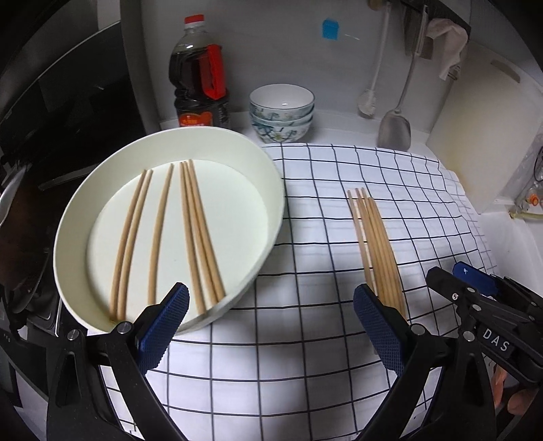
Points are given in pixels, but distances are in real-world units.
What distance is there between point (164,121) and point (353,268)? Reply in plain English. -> The 3D distance between point (164,121) and point (353,268) comes to 46.7 centimetres.
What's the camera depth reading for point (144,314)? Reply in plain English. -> Point (144,314) sits 7.3 centimetres from the camera.
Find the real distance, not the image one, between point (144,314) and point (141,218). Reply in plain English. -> The Euclidean distance from point (144,314) to point (141,218) measures 20.8 centimetres.
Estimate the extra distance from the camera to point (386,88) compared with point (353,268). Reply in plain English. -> Relative to point (353,268), point (386,88) is further back by 10.7 centimetres.
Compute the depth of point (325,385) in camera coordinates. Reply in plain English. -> From the lens, point (325,385) is about 15.9 centimetres away.
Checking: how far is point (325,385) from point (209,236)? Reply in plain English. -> Point (325,385) and point (209,236) are 20.5 centimetres apart.
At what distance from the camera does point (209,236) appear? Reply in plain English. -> The range from the camera to point (209,236) is 22.8 centimetres.
